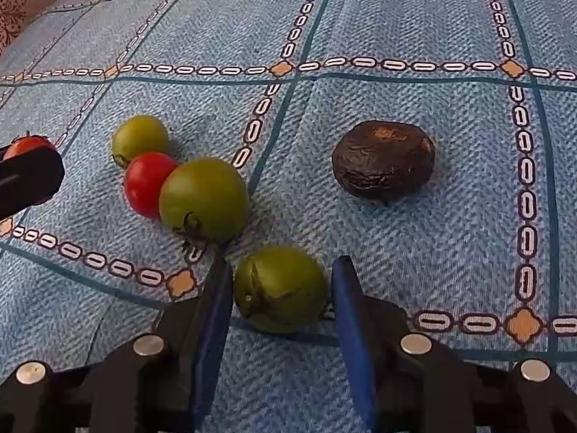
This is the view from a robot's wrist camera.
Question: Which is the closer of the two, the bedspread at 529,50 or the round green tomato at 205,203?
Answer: round green tomato

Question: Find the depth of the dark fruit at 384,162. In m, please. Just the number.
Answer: 0.134

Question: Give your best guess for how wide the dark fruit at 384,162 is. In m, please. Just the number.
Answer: 0.038

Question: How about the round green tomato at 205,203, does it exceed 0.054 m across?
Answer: No.

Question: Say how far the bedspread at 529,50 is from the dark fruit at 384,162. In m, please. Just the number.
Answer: 0.129

